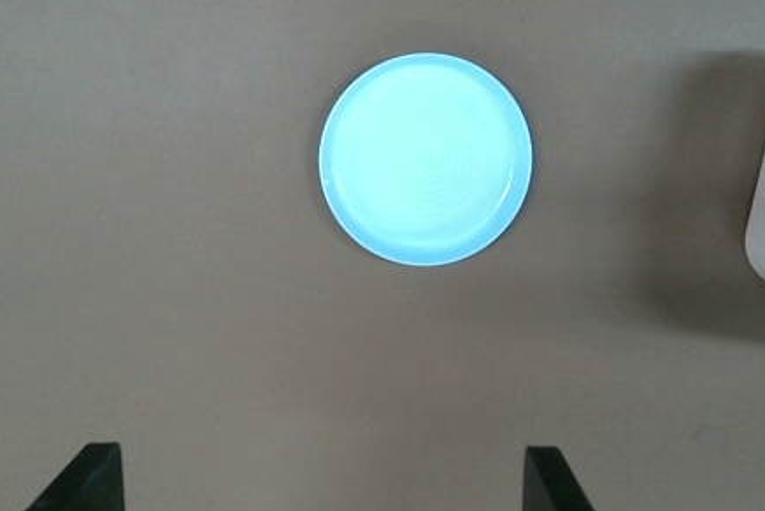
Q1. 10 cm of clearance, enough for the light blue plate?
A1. No

